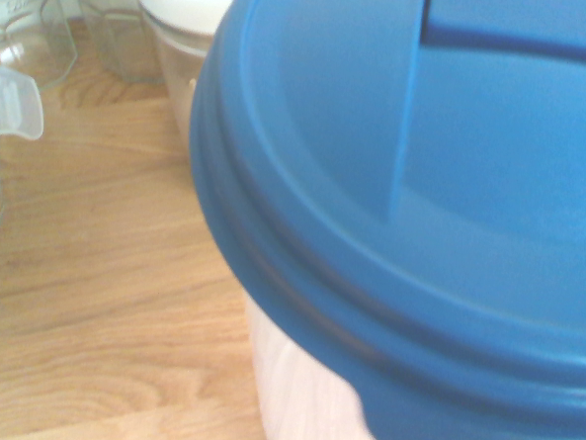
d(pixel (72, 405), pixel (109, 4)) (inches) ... 9
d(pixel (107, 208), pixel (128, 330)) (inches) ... 3
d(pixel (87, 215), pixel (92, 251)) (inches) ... 1
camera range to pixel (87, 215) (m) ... 0.34
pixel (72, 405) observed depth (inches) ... 11
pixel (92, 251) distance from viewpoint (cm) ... 33
